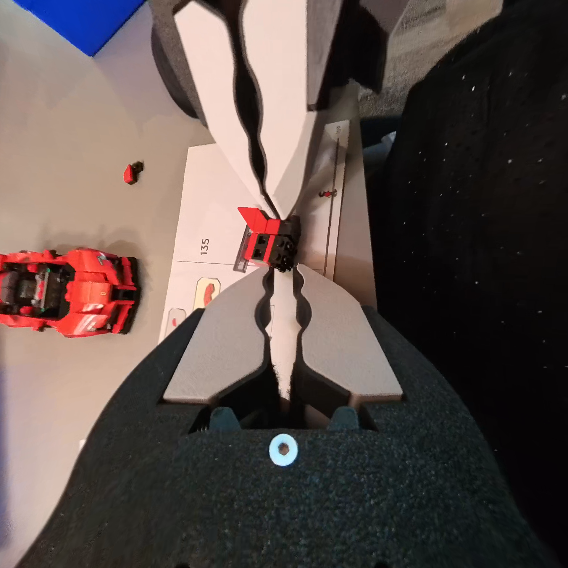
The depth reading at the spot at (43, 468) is 0.22 metres.
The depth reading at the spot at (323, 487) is 0.04 metres.
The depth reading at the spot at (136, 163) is 0.21 metres.
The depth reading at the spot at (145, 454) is 0.05 metres.
